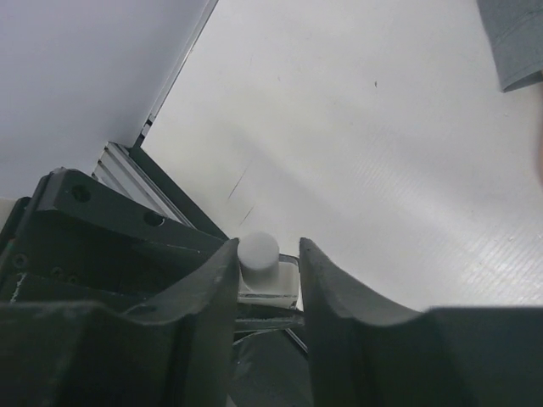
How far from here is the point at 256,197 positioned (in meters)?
0.45

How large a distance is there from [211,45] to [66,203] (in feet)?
1.48

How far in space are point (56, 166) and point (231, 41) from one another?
1.211ft

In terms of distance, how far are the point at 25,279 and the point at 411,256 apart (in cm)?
33.7

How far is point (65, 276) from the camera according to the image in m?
0.13

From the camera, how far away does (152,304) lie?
3.19 inches

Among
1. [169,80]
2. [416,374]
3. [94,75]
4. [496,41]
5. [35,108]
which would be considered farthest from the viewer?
[169,80]

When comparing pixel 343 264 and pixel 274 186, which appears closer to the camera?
pixel 343 264

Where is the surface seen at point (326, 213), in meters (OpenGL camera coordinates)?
(0.065, -0.006, -0.403)

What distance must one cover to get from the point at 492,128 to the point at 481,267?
138mm

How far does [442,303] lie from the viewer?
33.7 centimetres

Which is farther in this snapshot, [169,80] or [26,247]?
[169,80]

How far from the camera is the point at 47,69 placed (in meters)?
0.47

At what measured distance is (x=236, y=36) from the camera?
48.5 centimetres

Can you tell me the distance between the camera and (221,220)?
0.48m

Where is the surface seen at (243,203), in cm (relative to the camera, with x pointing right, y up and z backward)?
(-4.1, 0.7, -46.3)

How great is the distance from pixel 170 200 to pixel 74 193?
1.332 ft

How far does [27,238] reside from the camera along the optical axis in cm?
12.6

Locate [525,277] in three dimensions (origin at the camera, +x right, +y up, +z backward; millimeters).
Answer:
(236, -65, -305)

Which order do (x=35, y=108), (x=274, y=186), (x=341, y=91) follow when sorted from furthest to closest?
(x=35, y=108) > (x=274, y=186) > (x=341, y=91)

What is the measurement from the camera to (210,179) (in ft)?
1.62

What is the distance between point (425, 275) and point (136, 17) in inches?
21.62

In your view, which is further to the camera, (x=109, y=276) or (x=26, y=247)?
(x=109, y=276)
